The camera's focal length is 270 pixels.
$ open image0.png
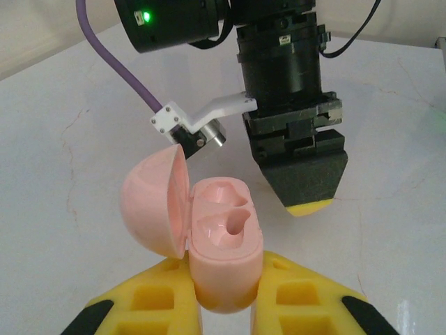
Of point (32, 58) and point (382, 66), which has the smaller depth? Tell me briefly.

Point (382, 66), by the look of it.

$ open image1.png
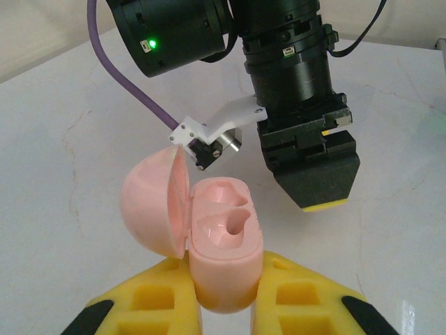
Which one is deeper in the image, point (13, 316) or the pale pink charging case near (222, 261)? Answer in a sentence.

Point (13, 316) is farther.

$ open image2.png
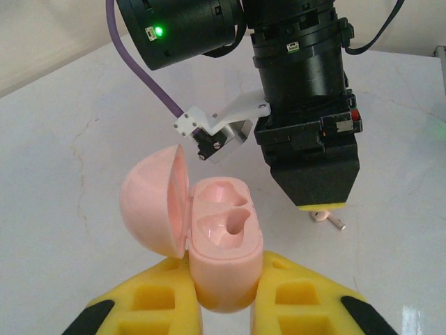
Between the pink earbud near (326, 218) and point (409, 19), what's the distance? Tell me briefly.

Best guess: 0.520 m.

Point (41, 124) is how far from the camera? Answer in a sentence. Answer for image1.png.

Point (41, 124) sits about 0.392 m away.

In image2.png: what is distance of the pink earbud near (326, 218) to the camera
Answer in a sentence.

I'd estimate 0.270 m.

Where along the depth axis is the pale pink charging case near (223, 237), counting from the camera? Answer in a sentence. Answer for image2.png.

Its depth is about 0.079 m.

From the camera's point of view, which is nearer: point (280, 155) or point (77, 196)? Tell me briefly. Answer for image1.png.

Closer: point (280, 155)

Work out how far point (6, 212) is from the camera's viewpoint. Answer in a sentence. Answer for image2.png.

It's 0.299 m away.

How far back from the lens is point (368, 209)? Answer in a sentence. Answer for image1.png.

Point (368, 209) sits about 0.266 m away.

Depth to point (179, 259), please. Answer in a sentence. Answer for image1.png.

It's about 0.081 m away.

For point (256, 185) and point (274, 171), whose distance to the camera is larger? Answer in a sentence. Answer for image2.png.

My answer is point (256, 185).

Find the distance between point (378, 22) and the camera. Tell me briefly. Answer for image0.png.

Somewhere near 0.568 m.

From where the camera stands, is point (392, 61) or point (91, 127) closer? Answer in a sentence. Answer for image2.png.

That's point (91, 127).

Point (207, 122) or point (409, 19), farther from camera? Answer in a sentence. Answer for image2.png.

Point (409, 19) is farther.

